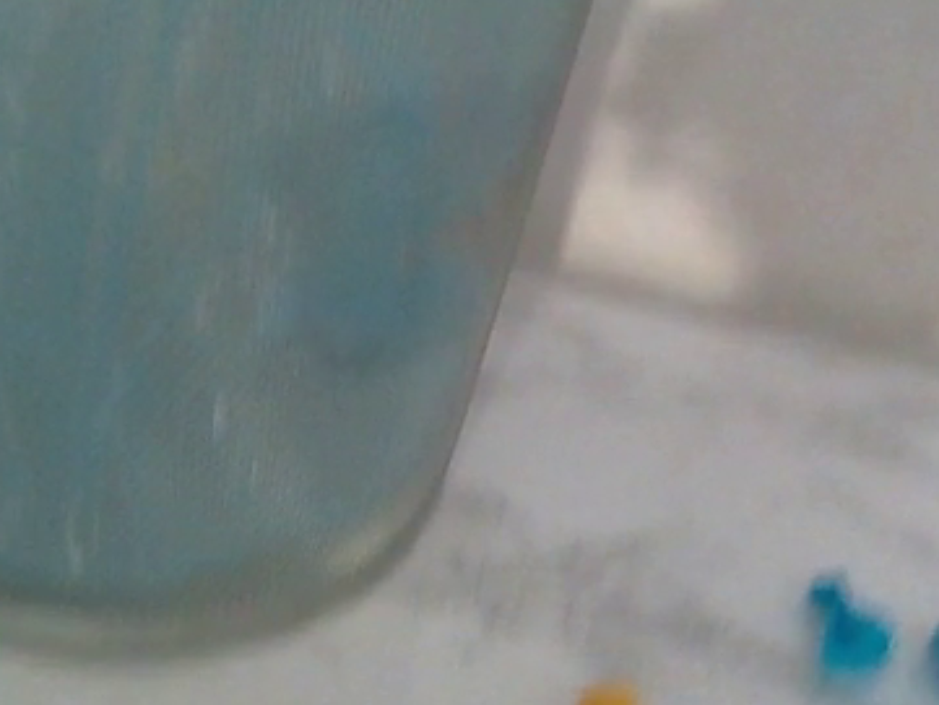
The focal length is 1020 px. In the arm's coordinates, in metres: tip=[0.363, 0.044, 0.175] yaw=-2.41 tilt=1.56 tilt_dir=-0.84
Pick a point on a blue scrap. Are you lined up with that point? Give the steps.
Blue scrap: at (857, 643)
Spot straight below the gripper: below the picture
Offset right in the picture ≈ 0.156 m
Offset up in the picture ≈ 0.162 m
Picture right, in the arm's axes = (cos(yaw), sin(yaw)) = (cos(-2.41), sin(-2.41)) = (-0.744, -0.668)
Picture up, in the arm's axes = (-sin(yaw), cos(yaw)) = (0.668, -0.744)
Move = offset right * picture right + offset up * picture up = 0.156 * (-0.744, -0.668) + 0.162 * (0.668, -0.744) = (-0.008, -0.225) m
Goal = tip + move = (0.363, 0.044) + (-0.008, -0.225) = (0.355, -0.181) m
Length of the move = sqrt((-0.008)^2 + (-0.225)^2) = 0.225 m
Lined up (within 0.02 m)? 0.225 >= 0.02, so no
